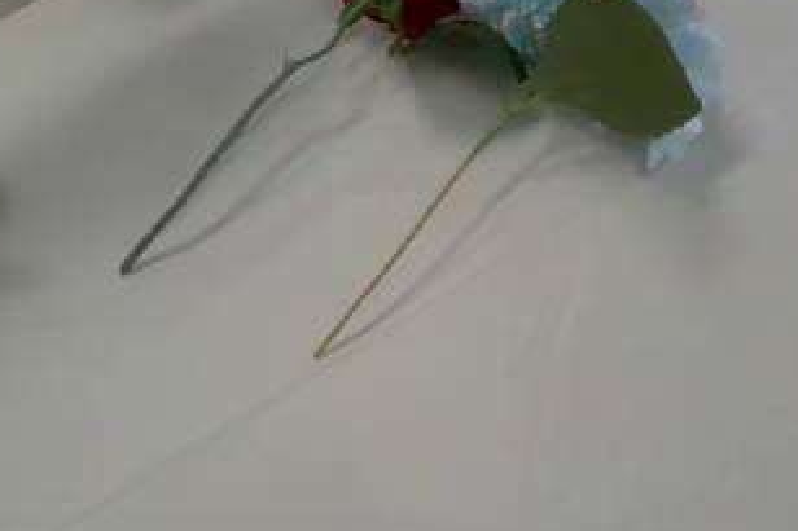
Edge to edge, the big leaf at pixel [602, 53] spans 3 inches.
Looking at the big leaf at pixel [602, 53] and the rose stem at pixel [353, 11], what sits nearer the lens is the big leaf.
